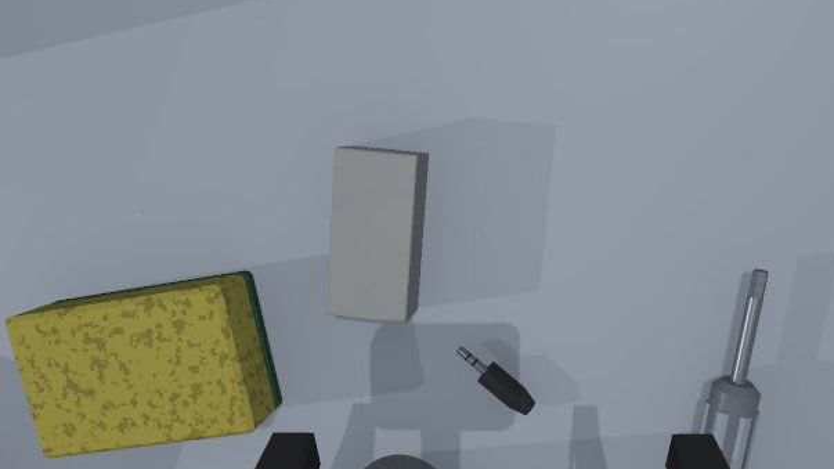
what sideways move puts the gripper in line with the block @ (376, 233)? For the block @ (376, 233): 4.3 centimetres left.
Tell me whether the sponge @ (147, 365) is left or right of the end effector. I'm going with left.
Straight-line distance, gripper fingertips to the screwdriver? I estimate 13.0 centimetres.
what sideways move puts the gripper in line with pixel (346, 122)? It's 5.7 centimetres left.
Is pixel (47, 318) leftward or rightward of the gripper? Left, as far as I can tell.
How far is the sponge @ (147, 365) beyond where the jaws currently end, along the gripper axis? Looks like 8.7 centimetres.
